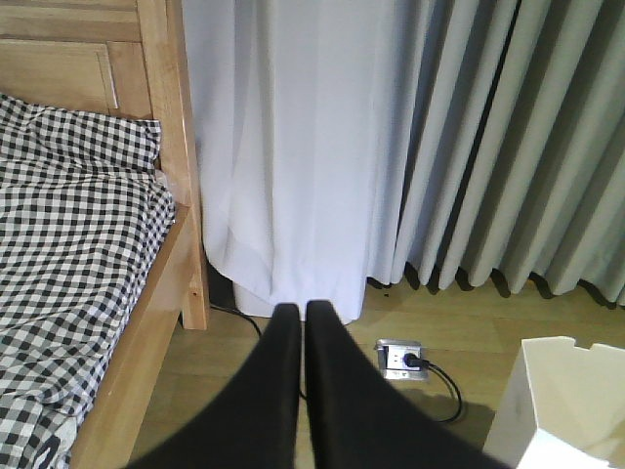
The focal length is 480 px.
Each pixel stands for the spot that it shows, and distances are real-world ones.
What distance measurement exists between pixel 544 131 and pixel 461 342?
1.948ft

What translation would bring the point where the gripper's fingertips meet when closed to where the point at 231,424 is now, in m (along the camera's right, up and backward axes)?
(-0.010, 0.000, 0.052)

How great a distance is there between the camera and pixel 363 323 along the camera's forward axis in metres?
1.376

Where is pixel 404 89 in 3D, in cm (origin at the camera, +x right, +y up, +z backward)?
(23.7, 28.7, -111.6)

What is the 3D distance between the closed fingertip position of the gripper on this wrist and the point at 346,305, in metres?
1.188

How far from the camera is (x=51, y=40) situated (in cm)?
89.1

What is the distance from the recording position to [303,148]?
1.068m

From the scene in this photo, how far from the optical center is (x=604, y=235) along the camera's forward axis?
134.3 centimetres

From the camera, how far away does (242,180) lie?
1.119 metres

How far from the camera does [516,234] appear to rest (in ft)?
4.601

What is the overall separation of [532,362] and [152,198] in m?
0.706

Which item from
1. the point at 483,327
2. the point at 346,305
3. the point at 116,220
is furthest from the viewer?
the point at 483,327

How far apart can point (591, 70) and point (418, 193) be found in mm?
473

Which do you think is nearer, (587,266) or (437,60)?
(437,60)

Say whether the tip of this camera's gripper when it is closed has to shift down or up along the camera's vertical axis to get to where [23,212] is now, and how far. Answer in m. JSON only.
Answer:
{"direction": "up", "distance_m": 0.033}

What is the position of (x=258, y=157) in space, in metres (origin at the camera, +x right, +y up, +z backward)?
(-0.098, 0.127, -1.086)

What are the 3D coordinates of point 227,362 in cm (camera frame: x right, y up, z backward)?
(-19.1, -38.0, -123.9)

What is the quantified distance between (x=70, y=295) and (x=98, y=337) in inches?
3.26

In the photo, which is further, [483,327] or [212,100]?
[483,327]

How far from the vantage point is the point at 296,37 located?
952mm

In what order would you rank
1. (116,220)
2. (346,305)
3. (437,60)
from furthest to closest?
(346,305), (437,60), (116,220)

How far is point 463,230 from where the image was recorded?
132.9 cm

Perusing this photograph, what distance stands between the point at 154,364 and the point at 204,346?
1.348 ft

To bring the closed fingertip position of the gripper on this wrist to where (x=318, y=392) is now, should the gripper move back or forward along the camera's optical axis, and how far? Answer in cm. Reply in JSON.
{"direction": "back", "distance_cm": 3.4}

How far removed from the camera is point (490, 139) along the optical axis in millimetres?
1167

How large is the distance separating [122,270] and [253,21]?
0.554 meters

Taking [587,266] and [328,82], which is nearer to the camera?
[328,82]
